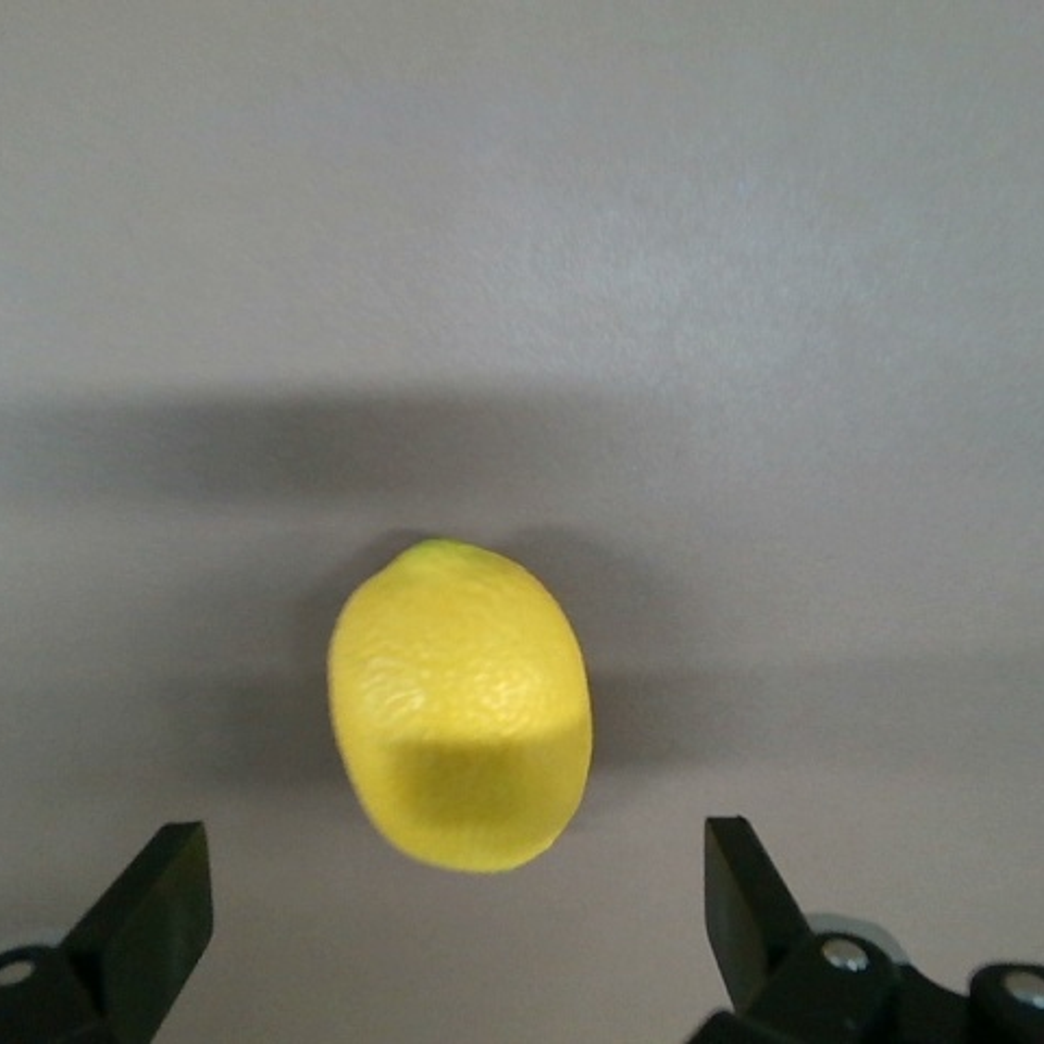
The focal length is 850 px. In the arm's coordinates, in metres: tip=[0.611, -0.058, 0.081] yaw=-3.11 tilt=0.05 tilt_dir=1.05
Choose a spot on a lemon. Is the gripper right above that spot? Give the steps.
Lemon: pixel (457, 673)
Going straight down, the gripper lands at: (471, 752)
Gap right in the image ≈ -0.003 m
Gap up in the image ≈ 0.018 m
Image right, in the arm's axes = (cos(yaw), sin(yaw)) = (cos(-3.11), sin(-3.11)) = (-1.000, -0.032)
Image up, in the arm's axes = (-sin(yaw), cos(yaw)) = (0.032, -1.000)
Move = gap right × image right + gap up × image up = -0.003 × (-1.000, -0.032) + 0.018 × (0.032, -1.000) = (0.004, -0.018) m
Target = tip + move = (0.611, -0.058) + (0.004, -0.018) = (0.615, -0.076) m
Length of the move = √(0.004² + (-0.018)²) = 0.018 m
Lined up (within 0.02 m)? 0.018 < 0.02, so yes
